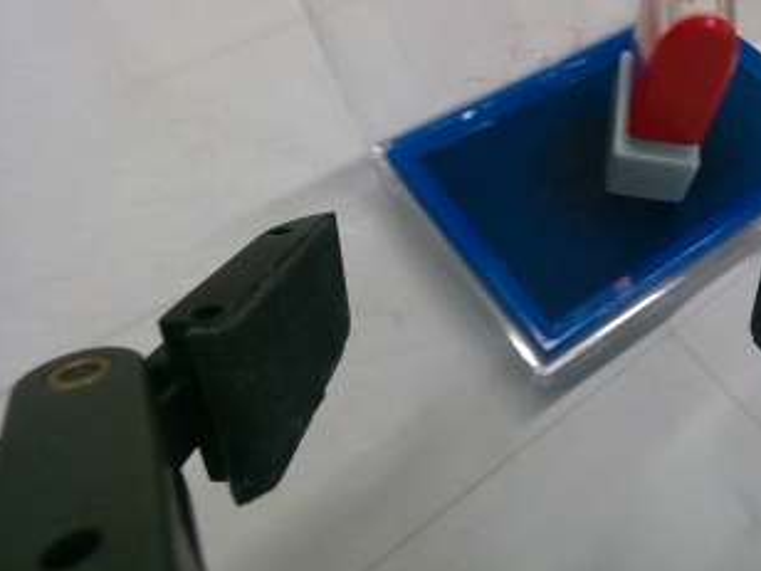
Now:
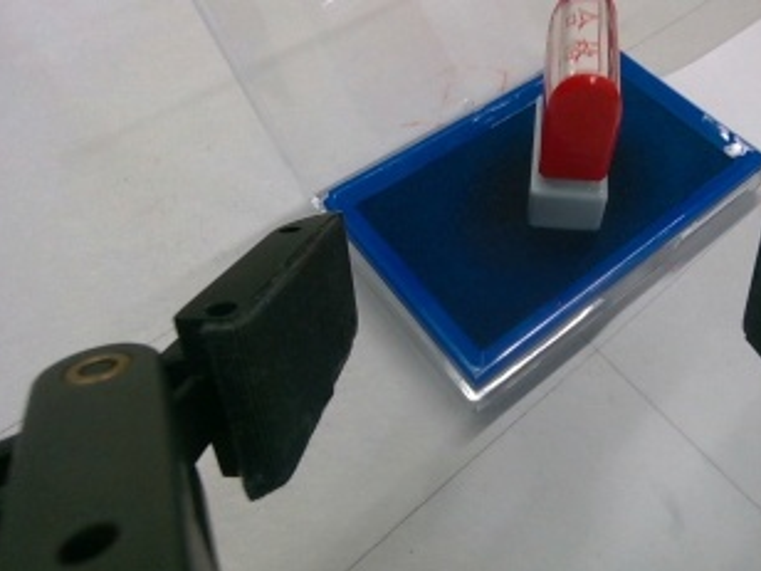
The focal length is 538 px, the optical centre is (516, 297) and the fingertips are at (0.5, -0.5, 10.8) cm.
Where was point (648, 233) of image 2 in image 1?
[735, 209]
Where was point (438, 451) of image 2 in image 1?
[498, 427]
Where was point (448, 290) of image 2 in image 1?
[518, 255]
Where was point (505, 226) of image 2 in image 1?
[579, 190]
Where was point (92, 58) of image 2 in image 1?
out of view
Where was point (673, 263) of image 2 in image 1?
[758, 244]
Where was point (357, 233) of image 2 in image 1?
[420, 187]
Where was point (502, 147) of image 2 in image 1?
[578, 107]
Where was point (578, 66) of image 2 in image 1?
[694, 7]
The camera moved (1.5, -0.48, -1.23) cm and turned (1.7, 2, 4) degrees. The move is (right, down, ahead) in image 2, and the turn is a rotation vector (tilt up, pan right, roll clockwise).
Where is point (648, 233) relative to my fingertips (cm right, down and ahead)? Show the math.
In image 1: (735, 209)
Lens distortion: small
Without the rotation = (735, 209) rotated by (-1.7, -2, -4) degrees = (706, 212)
Shift in x = 706 − 648 = 58 px
Pixels from centre = 706 − 516 = 190 px
Depth = (focal length × move right − pixels from centre × move ahead) / shift = (538 × 1.5 − 190 × (-1.23)) / 58 = (807 − (-233.7)) / 58 = 1040.7 / 58 = 17.9 cm
Right of the camera = (x − centre x) × depth / focal length = (648 − 516) × 17.9 / 538 = 4.4 cm
Down from the camera = (y − centre y) × depth / focal length = (233 − 297) × 17.9 / 538 = -2.1 cm
From the fingertips = (right, down, depth) − fingertips = (4.4, -2.1, 17.9) − (0.5, -0.5, 10.8) = (3.9, -1.6, 7.1) cm
Between the fingers? no
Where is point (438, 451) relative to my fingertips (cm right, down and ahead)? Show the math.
In image 1: (498, 427)
Lens distortion: small
Without the rotation = (498, 427) rotated by (-1.7, -2, -4) degrees = (489, 446)
Shift in x = 489 − 438 = 51 px
Pixels from centre = 489 − 516 = -27 px
Depth = (focal length × move right − pixels from centre × move ahead) / shift = (538 × 1.5 − (-27) × (-1.23)) / 51 = (807 − 33.21) / 51 = 773.79 / 51 = 15.2 cm
Right of the camera = (x − centre x) × depth / focal length = (438 − 516) × 15.2 / 538 = -2.2 cm
Down from the camera = (y − centre y) × depth / focal length = (451 − 297) × 15.2 / 538 = 4.4 cm
From the fingertips = (right, down, depth) − fingertips = (-2.2, 4.4, 15.2) − (0.5, -0.5, 10.8) = (-2.7, 4.9, 4.4) cm
Between the fingers? no
